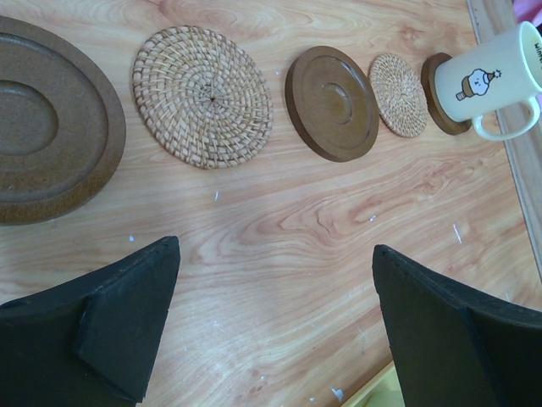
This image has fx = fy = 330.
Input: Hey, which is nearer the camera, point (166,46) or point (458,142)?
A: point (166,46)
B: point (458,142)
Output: A: point (166,46)
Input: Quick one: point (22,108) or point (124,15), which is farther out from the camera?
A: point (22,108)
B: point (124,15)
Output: B: point (124,15)
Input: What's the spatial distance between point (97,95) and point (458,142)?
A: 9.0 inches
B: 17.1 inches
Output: B: 17.1 inches
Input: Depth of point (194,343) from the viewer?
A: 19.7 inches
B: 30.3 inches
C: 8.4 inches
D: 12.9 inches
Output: C: 8.4 inches
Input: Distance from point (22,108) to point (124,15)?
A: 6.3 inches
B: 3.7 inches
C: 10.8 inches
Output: B: 3.7 inches
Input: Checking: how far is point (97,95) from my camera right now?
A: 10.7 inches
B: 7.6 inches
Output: B: 7.6 inches
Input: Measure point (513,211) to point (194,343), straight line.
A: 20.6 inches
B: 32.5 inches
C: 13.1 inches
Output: A: 20.6 inches
